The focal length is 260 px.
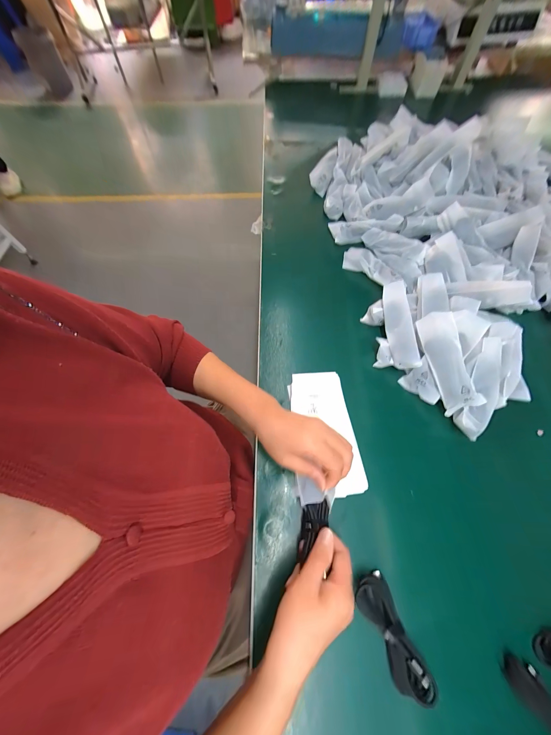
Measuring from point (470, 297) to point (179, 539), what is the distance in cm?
53.5

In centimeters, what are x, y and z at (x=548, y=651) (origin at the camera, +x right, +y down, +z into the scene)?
(30.2, 31.4, 28.4)

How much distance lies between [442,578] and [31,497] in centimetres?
49.6

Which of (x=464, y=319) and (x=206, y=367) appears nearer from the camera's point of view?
(x=206, y=367)

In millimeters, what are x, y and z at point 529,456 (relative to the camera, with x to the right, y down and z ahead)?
(383, 134, 387)

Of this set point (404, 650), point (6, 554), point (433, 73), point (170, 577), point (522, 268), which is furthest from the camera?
point (433, 73)

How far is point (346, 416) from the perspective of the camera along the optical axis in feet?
1.301

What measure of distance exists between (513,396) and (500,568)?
243 millimetres

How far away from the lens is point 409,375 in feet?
1.389

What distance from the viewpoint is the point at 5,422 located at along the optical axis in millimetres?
146

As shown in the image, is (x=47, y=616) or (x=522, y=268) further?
(x=522, y=268)

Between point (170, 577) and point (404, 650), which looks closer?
point (170, 577)

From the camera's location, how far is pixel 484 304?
1.454ft

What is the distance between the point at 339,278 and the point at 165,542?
0.532 metres

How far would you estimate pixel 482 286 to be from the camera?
0.433 metres

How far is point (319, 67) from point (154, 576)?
5.473 feet

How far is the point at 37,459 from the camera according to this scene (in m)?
0.150

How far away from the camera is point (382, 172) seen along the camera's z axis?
0.592 m

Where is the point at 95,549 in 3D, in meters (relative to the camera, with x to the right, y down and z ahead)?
(-0.115, 0.116, 0.164)

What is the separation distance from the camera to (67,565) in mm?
150

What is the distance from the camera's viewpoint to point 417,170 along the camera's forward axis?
1.878 ft

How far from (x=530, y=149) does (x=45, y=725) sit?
1076mm

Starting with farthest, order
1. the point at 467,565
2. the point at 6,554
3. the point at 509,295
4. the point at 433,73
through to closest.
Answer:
the point at 433,73
the point at 509,295
the point at 467,565
the point at 6,554
